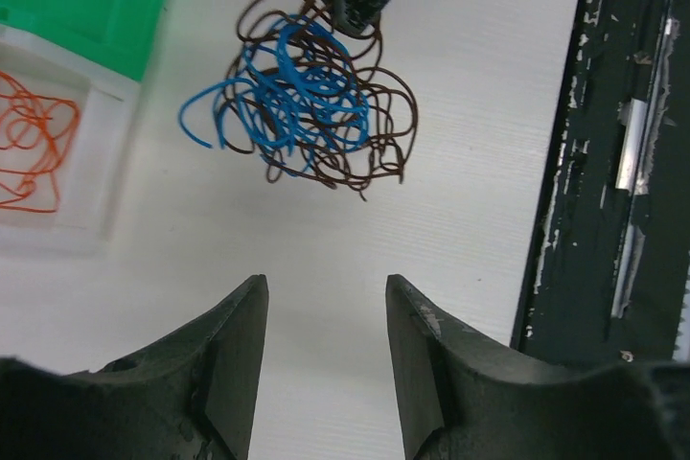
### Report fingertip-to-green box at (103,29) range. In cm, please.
About 23.6 cm

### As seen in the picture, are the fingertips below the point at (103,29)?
Yes

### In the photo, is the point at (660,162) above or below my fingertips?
Above

